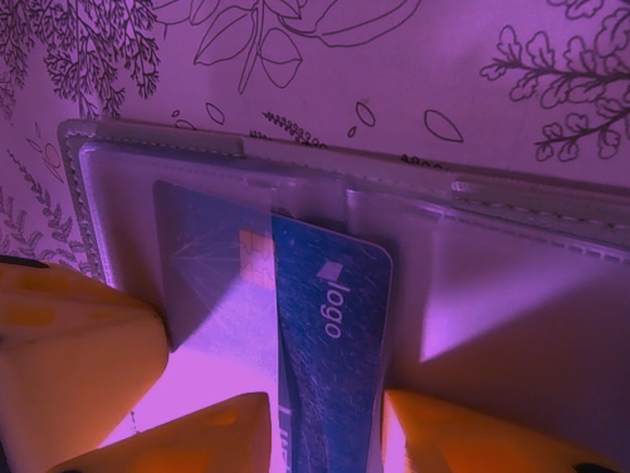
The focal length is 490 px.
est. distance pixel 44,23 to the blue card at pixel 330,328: 10 centimetres
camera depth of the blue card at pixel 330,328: 9 centimetres
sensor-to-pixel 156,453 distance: 7 centimetres
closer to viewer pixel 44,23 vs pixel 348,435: pixel 348,435
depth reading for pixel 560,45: 6 centimetres
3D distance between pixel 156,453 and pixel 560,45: 8 centimetres
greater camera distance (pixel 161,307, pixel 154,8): pixel 161,307
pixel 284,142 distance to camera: 9 centimetres
